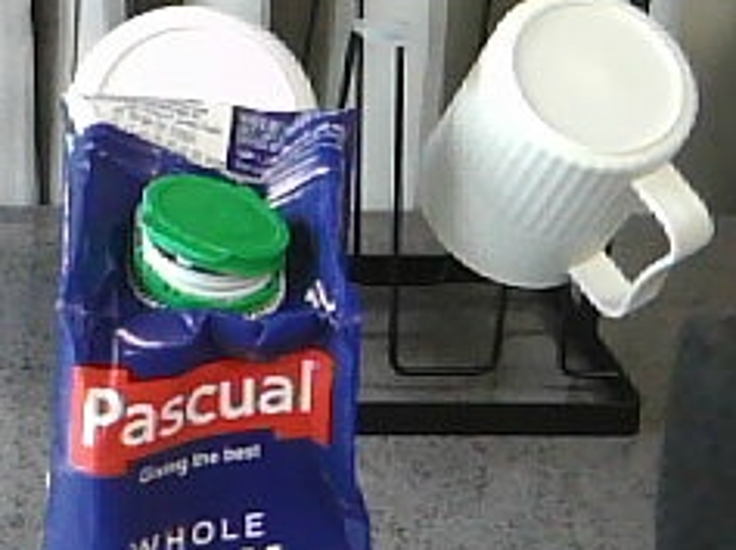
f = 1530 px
- Along the viewing direction, how far away is the cup seen at (x=563, y=128)? Tell me briefly.
- The depth is 0.527 m.
- Would the cup seen at (x=563, y=128) make it through a 0.2 m-wide passage? Answer yes or no.
- Yes.
